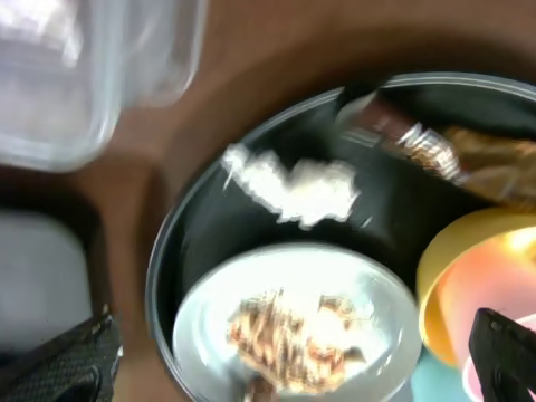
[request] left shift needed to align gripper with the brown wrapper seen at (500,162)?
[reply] no
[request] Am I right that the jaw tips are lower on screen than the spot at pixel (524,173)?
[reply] yes
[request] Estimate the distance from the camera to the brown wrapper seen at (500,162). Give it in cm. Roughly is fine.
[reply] 21 cm
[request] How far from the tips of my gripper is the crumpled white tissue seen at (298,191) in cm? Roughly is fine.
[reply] 11 cm
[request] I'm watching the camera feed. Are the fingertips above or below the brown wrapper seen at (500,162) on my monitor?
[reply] below
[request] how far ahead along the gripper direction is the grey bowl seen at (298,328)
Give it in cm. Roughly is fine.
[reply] 13 cm
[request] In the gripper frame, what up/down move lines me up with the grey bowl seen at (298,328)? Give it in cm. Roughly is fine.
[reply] down: 13 cm
